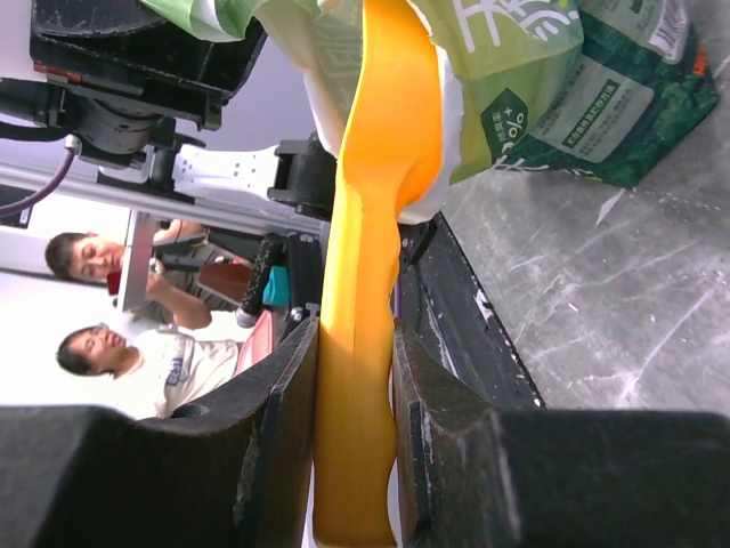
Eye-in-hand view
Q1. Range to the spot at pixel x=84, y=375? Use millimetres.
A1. 1508 millimetres.

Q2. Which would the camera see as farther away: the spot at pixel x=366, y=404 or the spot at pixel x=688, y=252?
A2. The spot at pixel x=688, y=252.

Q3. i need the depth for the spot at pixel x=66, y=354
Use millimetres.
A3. 1449 millimetres.

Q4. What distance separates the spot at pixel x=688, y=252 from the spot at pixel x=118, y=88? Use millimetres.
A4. 309 millimetres.

